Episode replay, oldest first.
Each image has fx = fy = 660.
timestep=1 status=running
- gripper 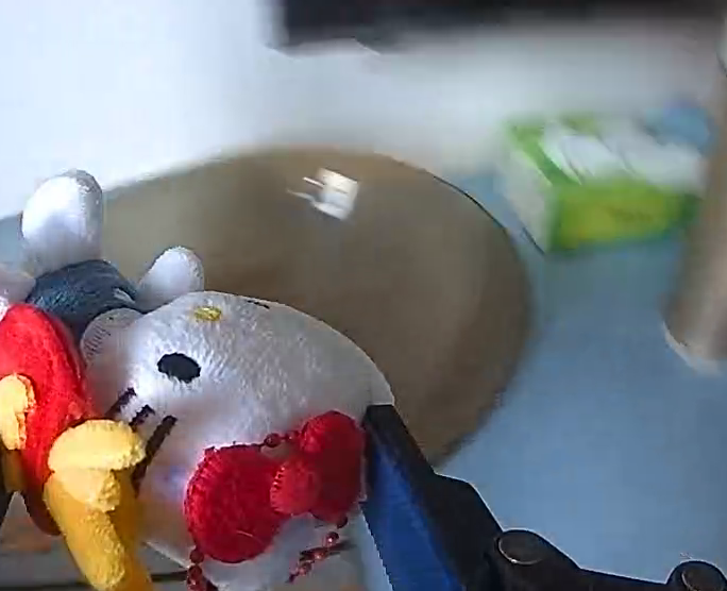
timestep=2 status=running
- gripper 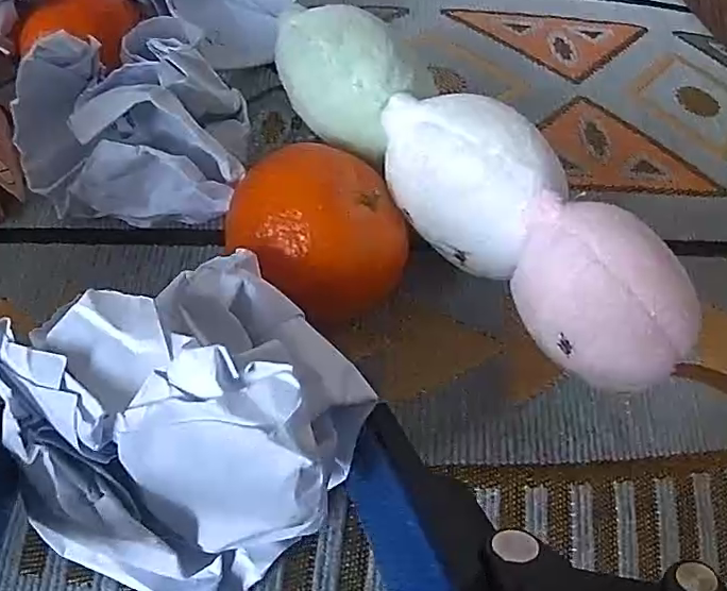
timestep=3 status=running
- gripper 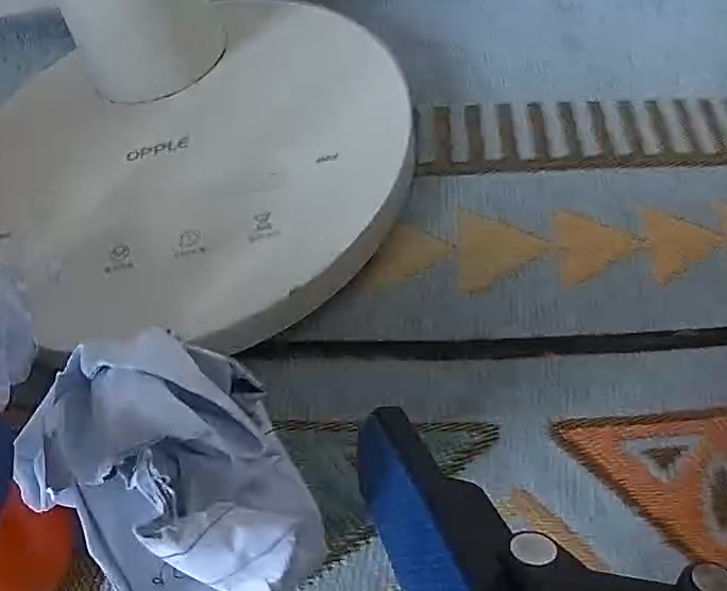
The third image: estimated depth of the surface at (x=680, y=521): 5.1 inches.
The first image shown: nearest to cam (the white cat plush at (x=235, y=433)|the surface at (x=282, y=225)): The white cat plush at (x=235, y=433).
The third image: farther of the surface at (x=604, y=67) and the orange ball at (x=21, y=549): The surface at (x=604, y=67).
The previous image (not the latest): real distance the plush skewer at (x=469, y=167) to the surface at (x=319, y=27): 1.8 inches.
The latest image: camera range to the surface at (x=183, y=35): 7.7 inches.
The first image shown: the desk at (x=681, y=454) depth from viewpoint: 12.9 inches.
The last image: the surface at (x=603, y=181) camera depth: 7.3 inches.
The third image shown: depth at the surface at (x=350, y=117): 7.4 inches.
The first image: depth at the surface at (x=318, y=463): 4.0 inches.
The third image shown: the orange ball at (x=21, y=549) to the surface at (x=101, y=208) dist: 4.0 inches.
